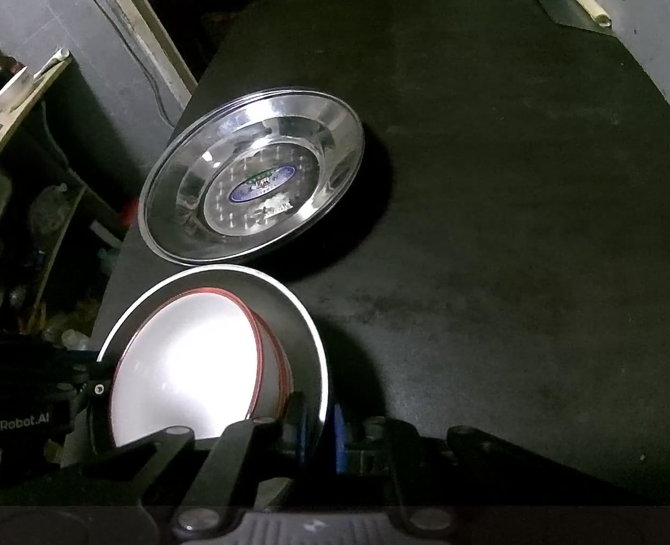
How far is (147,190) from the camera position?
0.27 meters

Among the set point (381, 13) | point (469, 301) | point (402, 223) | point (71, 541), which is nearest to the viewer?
point (71, 541)

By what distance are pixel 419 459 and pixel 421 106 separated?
0.28 metres

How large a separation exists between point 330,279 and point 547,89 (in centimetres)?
24.5

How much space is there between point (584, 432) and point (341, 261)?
163 millimetres

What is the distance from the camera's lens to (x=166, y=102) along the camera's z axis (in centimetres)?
95.1

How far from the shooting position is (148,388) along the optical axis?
5.89 inches

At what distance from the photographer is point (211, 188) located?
28.1cm

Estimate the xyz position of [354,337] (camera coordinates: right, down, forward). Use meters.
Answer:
(0.010, 0.034, 0.206)

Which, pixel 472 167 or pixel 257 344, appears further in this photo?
pixel 472 167

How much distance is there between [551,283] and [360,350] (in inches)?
4.39

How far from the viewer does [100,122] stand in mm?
982

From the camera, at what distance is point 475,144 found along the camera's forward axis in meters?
0.26

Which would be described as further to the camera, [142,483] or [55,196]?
[55,196]

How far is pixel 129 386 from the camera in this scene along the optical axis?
0.500 feet

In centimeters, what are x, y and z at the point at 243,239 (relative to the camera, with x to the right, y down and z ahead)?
(-5.5, -2.0, 23.6)

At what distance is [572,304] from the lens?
0.18 meters

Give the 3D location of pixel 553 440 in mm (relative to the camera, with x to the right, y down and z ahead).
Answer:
(105, 77, 155)

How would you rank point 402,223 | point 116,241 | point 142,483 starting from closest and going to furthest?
point 142,483
point 402,223
point 116,241

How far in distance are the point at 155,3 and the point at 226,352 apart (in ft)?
3.37

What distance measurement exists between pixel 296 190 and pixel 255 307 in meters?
0.11

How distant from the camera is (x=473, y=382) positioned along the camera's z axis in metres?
0.18

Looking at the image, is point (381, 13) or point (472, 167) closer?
point (472, 167)
